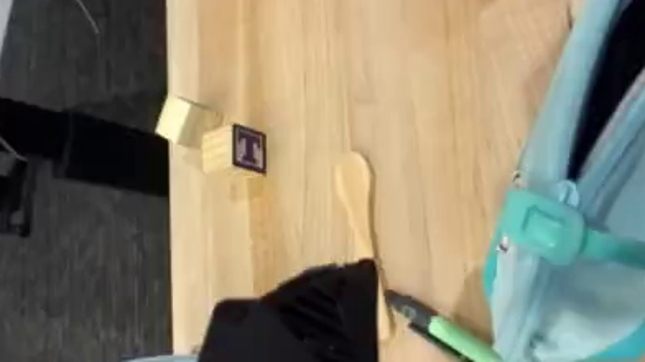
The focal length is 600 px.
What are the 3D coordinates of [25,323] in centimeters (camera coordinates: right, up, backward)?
(-117.1, -57.0, -246.5)

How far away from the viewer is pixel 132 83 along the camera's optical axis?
7.344 ft

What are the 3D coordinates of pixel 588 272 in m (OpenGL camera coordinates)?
(0.090, -0.031, -0.194)

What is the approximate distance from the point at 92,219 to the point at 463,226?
2157mm

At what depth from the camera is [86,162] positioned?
4.351 feet

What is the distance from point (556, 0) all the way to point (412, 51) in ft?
0.278

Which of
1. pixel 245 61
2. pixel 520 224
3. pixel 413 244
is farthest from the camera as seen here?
pixel 245 61

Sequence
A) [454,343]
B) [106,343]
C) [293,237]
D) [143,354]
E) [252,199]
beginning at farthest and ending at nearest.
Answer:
[106,343] > [143,354] > [252,199] > [293,237] > [454,343]

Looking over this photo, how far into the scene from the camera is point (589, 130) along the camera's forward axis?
7.04 inches

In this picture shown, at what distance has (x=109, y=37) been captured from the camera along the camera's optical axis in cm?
240.5

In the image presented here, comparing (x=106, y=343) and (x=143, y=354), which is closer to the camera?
(x=143, y=354)

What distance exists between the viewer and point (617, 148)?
0.554 ft

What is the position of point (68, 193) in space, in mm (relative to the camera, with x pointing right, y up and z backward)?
(-969, -53, -2413)

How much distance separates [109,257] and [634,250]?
2.165 m

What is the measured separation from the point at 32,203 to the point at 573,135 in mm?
2733

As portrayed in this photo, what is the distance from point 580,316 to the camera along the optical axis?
0.663ft

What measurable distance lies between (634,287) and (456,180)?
0.124 m

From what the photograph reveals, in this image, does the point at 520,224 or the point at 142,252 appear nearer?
the point at 520,224

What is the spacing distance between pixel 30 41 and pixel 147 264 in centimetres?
143.9

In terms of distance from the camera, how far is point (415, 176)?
0.329 metres

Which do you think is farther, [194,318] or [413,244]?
[194,318]

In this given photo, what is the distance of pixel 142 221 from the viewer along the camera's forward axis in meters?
2.053

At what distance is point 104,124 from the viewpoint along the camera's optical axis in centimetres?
137.8
